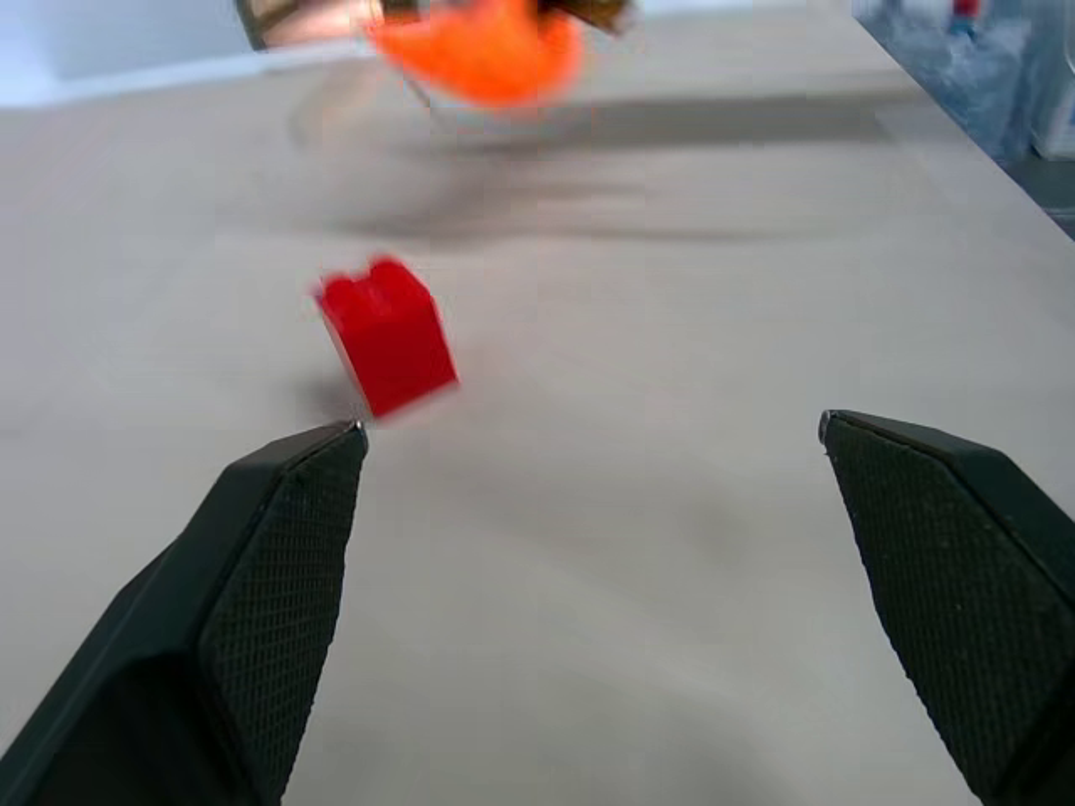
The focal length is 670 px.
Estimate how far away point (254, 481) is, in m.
0.073
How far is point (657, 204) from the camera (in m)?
0.303
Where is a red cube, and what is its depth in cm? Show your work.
Pixel: (382, 319)
Opposite edges: (363, 275), (418, 396)
Size in the image = sqrt((418 - 363)^2 + (396 - 275)^2) = 133 px
Physical size: about 4.3 cm
Distance from the camera = focal length * physical size / size in the image = 670 * 4.3 / 133 = 21.7 cm
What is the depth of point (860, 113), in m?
0.348
